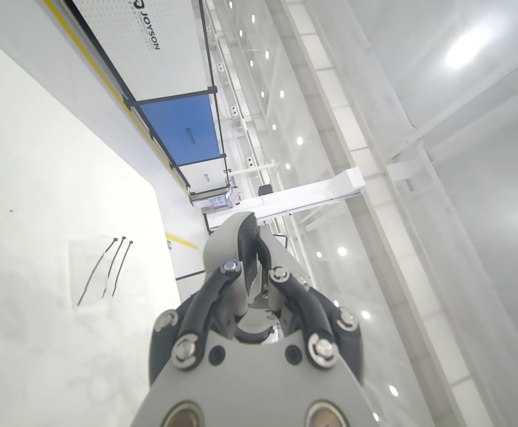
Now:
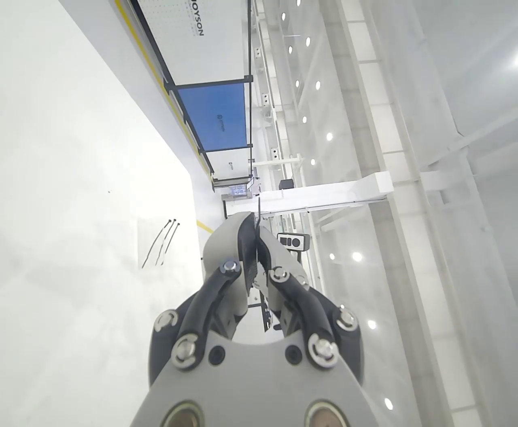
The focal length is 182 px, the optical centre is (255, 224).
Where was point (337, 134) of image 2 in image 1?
[307, 138]
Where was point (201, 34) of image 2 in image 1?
[157, 48]
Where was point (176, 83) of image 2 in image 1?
[137, 99]
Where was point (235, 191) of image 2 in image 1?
[215, 202]
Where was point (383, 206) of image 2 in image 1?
[358, 200]
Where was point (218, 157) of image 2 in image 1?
[192, 170]
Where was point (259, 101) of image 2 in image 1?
[228, 113]
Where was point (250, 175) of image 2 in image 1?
[227, 185]
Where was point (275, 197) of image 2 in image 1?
[256, 204]
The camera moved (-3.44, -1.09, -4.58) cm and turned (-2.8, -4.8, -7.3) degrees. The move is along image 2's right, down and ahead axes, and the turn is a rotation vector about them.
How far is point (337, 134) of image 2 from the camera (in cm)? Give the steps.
Match in image 1: (307, 138)
Lens distortion: small
Without the rotation = (307, 138) rotated by (2.8, 4.8, 7.3) degrees = (337, 133)
Disparity in y = 133 - 134 = -1 px, too small to triangulate
Depth by eye ≈ 343.4 cm
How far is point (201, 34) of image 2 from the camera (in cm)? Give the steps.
Match in image 1: (157, 48)
Lens distortion: too large to triangulate
Depth by eye ≈ 147.1 cm
